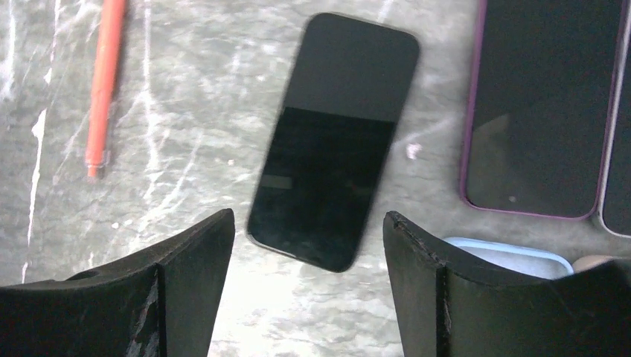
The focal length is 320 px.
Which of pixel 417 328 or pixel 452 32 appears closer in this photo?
pixel 417 328

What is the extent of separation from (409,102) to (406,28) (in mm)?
44

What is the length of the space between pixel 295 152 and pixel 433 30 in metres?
0.109

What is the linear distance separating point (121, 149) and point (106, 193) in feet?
0.109

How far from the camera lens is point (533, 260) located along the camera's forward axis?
181 millimetres

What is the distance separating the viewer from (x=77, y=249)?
0.231m

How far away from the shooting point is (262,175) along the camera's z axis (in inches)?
7.90

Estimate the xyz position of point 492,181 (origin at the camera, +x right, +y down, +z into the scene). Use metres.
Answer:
(0.095, 0.002, 0.179)

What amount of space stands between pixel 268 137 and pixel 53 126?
162 mm

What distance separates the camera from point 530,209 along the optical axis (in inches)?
6.98

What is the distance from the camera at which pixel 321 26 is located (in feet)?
0.646

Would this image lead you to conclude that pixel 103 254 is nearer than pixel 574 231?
No

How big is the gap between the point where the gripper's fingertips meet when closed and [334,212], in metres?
0.051

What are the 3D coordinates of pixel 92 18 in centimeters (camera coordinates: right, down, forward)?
(-15.9, -11.1, 22.2)

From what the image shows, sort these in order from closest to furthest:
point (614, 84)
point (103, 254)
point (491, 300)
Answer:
point (491, 300)
point (614, 84)
point (103, 254)

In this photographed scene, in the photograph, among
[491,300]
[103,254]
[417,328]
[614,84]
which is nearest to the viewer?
[491,300]

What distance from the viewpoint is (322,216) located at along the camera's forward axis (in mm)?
199

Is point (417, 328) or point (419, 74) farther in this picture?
point (419, 74)

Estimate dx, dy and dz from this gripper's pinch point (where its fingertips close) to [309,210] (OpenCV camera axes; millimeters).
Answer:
(-1, 2, 51)

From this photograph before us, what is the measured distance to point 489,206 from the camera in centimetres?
18.0

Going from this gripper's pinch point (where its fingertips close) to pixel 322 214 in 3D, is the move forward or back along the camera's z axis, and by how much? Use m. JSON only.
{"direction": "forward", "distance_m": 0.050}

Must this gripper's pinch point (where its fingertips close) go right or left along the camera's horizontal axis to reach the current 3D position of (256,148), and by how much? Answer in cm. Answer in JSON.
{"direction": "left", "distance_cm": 3.6}

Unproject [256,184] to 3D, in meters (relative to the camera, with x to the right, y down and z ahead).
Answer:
(-0.042, 0.005, 0.209)

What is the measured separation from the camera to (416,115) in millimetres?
192

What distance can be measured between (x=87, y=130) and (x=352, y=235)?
0.653ft

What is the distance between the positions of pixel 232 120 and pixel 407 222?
5.35 inches

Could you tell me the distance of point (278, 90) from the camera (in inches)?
8.06
